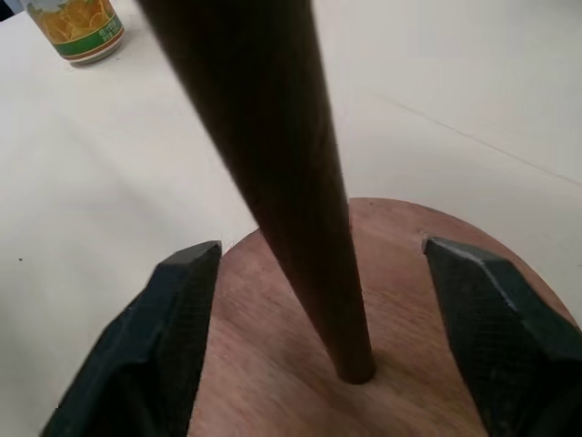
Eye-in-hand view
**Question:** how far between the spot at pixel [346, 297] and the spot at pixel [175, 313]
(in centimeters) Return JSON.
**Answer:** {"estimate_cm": 3.5}

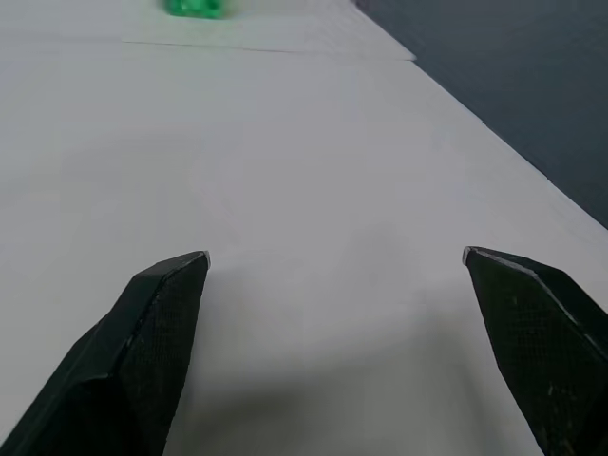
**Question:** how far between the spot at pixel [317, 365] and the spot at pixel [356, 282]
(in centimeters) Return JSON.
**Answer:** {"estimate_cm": 3.2}

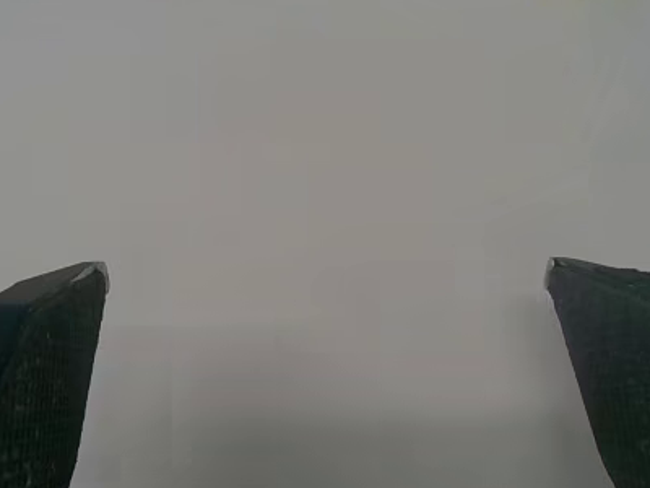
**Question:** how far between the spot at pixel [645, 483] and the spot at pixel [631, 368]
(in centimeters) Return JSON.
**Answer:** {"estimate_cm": 1.3}

